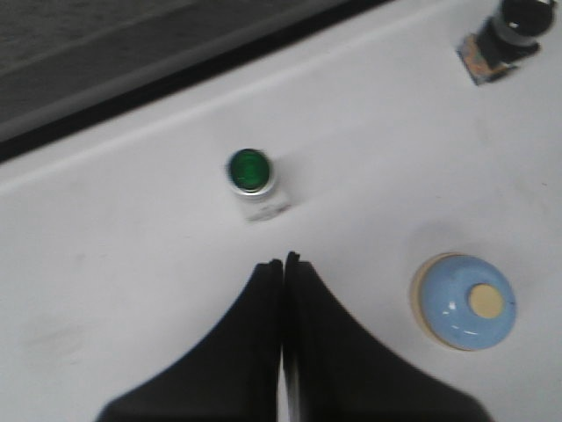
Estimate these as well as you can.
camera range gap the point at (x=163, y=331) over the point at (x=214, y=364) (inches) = 8.5
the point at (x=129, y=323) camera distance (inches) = 11.2
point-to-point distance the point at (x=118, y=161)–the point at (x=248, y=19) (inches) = 5.3
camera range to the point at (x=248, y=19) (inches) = 11.1
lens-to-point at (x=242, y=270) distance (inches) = 11.6
